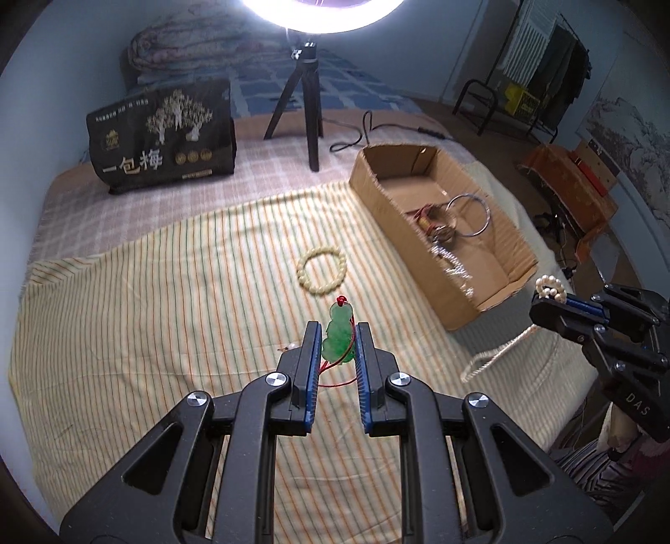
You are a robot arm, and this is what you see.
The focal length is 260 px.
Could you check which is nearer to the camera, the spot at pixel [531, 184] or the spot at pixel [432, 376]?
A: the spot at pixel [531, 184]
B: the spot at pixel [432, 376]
B
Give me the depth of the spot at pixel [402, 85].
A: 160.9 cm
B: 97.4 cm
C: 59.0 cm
A
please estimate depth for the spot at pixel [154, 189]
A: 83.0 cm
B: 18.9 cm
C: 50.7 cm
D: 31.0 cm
D
